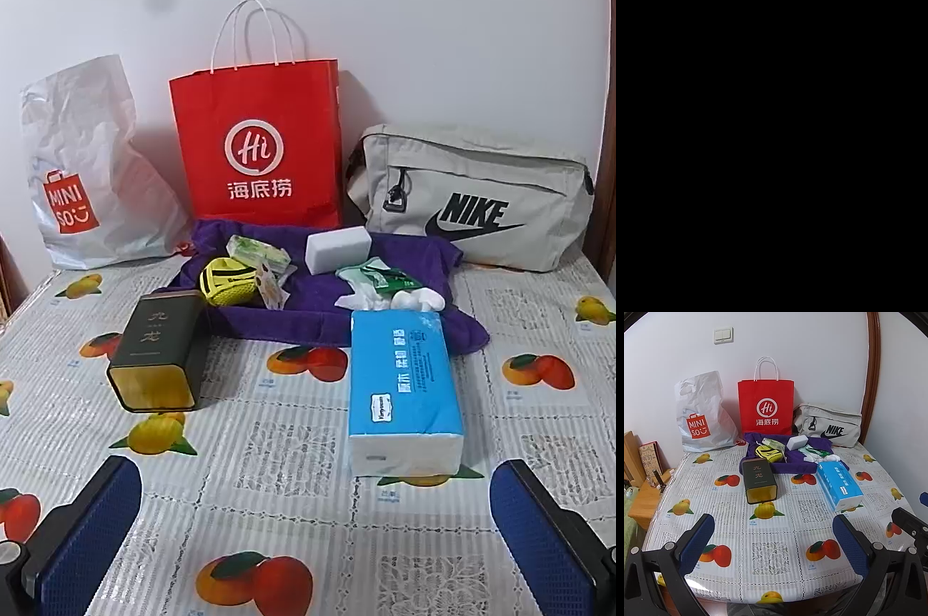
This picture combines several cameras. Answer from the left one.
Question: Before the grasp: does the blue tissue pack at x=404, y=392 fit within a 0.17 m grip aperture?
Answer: Yep

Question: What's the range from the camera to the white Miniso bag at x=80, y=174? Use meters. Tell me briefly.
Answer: Looks like 0.525 m.

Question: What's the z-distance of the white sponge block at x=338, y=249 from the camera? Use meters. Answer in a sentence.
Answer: It's 0.564 m away.

